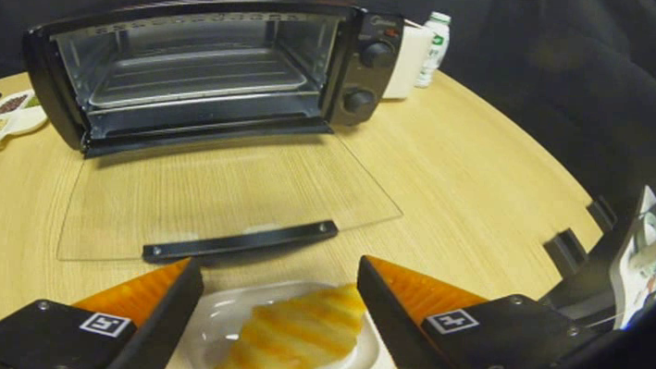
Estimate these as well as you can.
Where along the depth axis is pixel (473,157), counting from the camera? Looks like 0.45 m.
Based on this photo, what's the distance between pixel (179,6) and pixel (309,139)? Roughly 0.25 m.
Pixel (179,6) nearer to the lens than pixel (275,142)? yep
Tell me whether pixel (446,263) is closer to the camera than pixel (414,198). yep
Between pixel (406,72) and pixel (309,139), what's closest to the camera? Pixel (309,139) is closer.
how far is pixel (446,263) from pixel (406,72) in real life My estimate is 0.37 m.
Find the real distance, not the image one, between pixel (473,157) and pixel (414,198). Best guess: 0.18 m.
